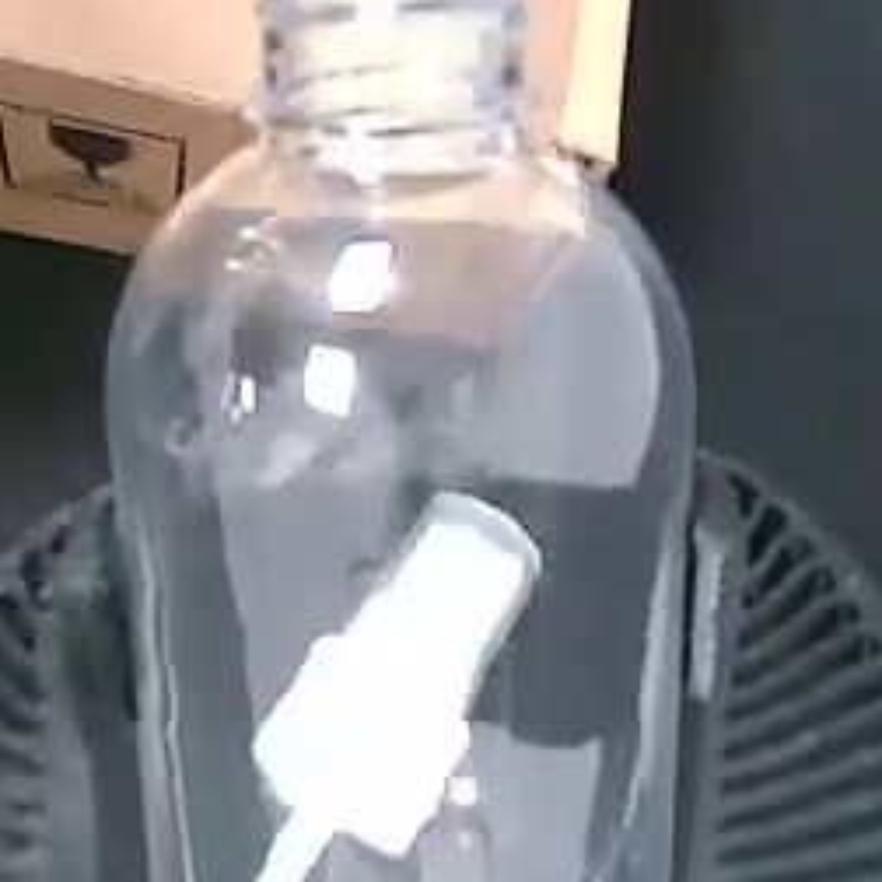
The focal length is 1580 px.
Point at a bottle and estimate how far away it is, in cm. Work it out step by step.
Location: (400, 362)
Edges: (120, 542), (684, 542)
Size in the image = 684 - 120 = 564 px
True size ≈ 4.0 cm
Distance = focal length · true size / size in the image = 1580 · 4.0 / 564 = 11.2 cm
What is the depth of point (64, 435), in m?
0.21
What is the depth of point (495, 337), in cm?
10.5
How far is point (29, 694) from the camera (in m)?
0.10
